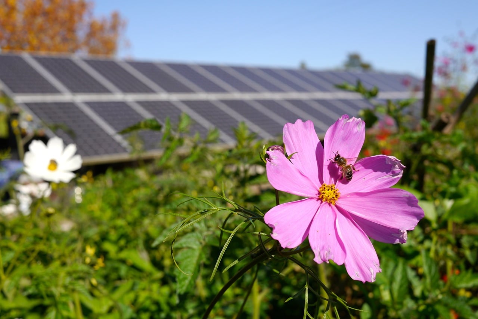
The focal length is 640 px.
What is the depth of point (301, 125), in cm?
28.1
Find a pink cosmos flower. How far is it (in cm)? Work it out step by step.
Location: (339, 196)
Opposite edges: (284, 126), (380, 269)
Apparent size = sqrt((380 - 284)^2 + (269 - 126)^2) = 172 px
Real size ≈ 7.4 cm
Distance = focal length * real size / apparent size = 640 * 7.4 / 172 = 27.5 cm
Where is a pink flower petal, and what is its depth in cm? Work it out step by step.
Location: (384, 207)
Opposite edges: (337, 200), (423, 214)
Apparent size = sqrt((423 - 337)^2 + (214 - 200)^2) = 87 px
Real size ≈ 3.7 cm
Distance = focal length * real size / apparent size = 640 * 3.7 / 87 = 27.2 cm
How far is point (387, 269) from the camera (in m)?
0.417
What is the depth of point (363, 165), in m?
0.286
